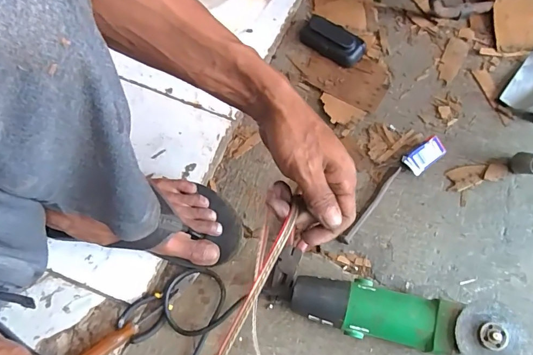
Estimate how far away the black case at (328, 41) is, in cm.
63.4
